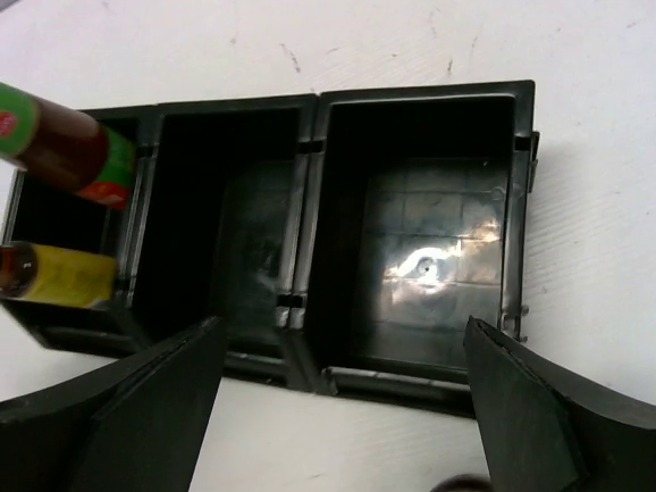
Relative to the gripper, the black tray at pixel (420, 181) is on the right.
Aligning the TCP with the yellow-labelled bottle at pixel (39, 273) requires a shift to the left.
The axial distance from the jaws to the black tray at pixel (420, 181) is 7 in.
